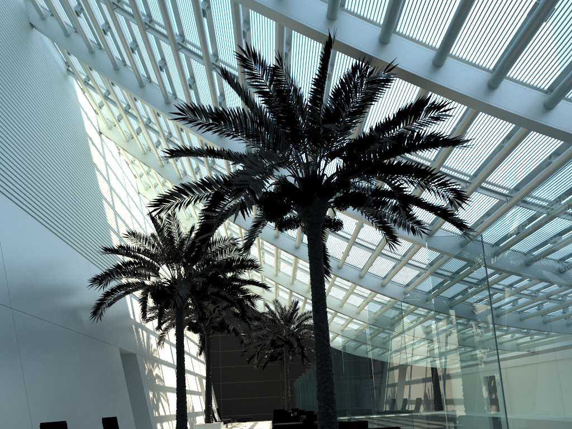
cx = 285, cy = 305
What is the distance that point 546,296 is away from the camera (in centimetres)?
341

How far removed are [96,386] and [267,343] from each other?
12930mm

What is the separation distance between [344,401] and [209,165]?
9.67 metres

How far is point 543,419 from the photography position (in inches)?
138

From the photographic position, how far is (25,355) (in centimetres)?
896

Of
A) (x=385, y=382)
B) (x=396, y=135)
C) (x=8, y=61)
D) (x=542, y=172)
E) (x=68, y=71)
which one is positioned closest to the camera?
(x=385, y=382)

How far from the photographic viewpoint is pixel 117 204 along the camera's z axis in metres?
20.5

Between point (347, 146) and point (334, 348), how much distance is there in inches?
240

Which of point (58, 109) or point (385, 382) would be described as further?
point (58, 109)

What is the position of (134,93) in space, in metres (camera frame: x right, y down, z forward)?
(-4.51, -6.31, 14.48)

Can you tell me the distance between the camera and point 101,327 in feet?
45.7

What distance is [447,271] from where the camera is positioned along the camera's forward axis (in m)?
4.32

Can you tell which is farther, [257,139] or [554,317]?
[257,139]

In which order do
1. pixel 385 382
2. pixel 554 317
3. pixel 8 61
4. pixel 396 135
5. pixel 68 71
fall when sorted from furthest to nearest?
pixel 68 71, pixel 8 61, pixel 396 135, pixel 385 382, pixel 554 317

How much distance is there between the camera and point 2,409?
25.4 feet

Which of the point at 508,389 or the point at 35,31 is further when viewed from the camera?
the point at 35,31

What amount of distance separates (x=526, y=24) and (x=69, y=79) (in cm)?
1657

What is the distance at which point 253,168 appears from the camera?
21.3 feet

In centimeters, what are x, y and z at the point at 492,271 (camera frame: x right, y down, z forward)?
(178, -29, 421)

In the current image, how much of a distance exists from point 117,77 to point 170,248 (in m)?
5.85

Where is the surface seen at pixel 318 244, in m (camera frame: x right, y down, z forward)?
(0.52, -0.97, 7.86)

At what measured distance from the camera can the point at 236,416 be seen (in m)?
36.9

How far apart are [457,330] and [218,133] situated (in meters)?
11.7
